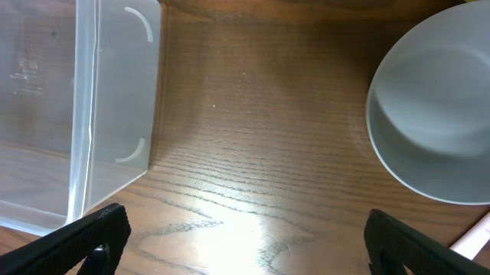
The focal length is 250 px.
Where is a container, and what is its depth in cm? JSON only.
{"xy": [427, 111], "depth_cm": 18.9}
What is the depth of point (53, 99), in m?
0.250
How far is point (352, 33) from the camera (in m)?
0.193
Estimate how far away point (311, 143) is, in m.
0.211
